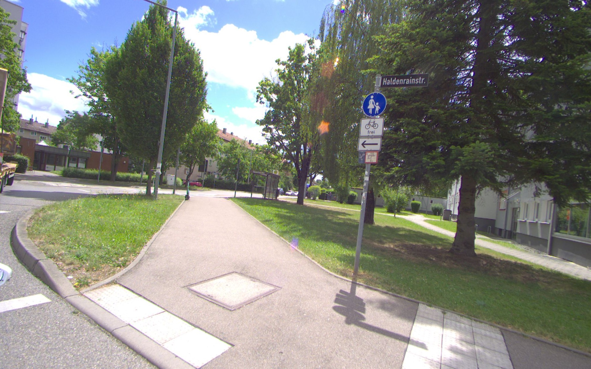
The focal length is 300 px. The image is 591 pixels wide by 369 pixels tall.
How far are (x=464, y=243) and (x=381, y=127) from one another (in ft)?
18.7

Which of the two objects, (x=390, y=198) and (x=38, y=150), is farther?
(x=38, y=150)

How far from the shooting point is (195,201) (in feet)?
57.0

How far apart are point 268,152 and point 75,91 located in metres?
24.3

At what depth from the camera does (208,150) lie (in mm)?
45005

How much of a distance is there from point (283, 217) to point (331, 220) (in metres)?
4.19

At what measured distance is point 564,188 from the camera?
6.34 meters

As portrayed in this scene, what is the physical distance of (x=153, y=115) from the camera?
1495 centimetres

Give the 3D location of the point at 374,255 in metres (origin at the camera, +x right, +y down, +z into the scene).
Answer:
(1.80, 1.42, 7.06)

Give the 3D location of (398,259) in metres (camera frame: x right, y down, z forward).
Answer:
(2.34, 1.48, 6.96)

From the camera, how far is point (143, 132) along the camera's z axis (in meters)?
14.8

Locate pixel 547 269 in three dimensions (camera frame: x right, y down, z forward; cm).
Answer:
(743, 218, 899)

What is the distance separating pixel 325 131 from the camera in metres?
17.2

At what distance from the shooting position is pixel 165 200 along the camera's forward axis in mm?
14812

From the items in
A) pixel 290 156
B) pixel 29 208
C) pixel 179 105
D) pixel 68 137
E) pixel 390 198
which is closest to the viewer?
pixel 29 208

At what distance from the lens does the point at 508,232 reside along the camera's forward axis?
21093 mm

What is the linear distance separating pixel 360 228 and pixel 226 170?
55.6 metres

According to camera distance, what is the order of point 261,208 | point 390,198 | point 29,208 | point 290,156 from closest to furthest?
1. point 29,208
2. point 261,208
3. point 290,156
4. point 390,198

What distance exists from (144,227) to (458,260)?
814 centimetres

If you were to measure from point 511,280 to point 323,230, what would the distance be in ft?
18.6

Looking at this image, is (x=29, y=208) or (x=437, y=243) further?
(x=437, y=243)

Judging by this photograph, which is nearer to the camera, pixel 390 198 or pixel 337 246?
pixel 337 246

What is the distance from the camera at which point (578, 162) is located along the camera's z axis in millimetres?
6398
